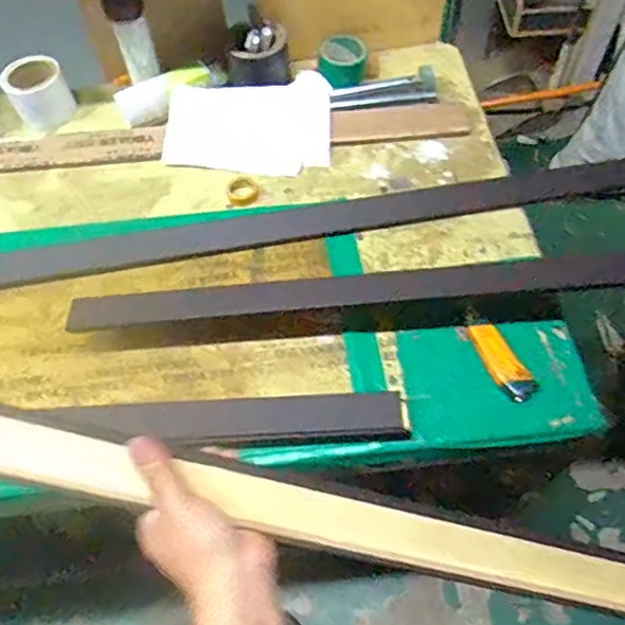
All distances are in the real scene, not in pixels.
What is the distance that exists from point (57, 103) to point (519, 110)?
1.811m

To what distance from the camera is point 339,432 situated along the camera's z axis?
754 mm

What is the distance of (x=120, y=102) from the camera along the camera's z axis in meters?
1.103

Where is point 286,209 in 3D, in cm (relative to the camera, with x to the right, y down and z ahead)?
(-4.2, -16.7, 97.2)

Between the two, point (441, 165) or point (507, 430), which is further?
point (441, 165)

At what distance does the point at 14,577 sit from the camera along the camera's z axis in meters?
1.434

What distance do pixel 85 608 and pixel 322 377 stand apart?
3.529ft

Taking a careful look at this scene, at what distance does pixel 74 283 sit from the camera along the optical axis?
917 mm

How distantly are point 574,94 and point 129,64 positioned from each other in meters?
1.722

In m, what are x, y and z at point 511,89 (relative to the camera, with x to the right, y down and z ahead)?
(0.814, -0.914, 2.461)

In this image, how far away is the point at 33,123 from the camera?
1.159m

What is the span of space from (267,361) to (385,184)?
15.52 inches

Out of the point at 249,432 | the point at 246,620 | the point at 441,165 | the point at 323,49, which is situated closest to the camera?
the point at 246,620

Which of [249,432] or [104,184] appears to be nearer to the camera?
[249,432]

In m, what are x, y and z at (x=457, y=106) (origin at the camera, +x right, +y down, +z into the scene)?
(0.271, -0.385, 1.123)

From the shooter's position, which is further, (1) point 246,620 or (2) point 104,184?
(2) point 104,184

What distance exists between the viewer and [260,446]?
29.72 inches

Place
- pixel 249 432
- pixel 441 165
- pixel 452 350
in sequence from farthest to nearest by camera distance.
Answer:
pixel 441 165 > pixel 452 350 > pixel 249 432

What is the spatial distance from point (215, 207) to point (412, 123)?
1.282 feet

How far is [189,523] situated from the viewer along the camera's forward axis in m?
0.444

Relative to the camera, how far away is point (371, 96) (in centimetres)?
112.0

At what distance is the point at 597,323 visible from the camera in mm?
1121

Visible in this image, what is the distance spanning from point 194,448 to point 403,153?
637 millimetres
